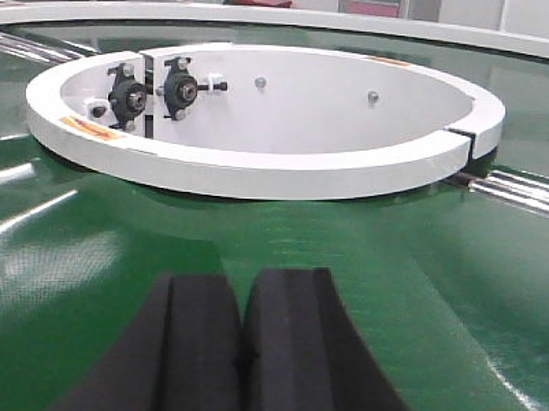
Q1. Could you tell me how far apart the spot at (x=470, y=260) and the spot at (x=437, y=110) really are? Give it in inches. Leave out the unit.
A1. 18.4

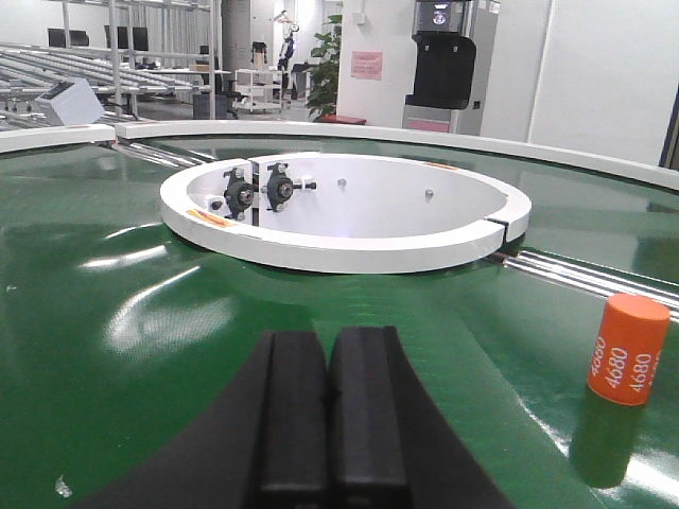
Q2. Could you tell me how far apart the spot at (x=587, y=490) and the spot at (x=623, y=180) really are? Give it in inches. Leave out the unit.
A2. 43.1

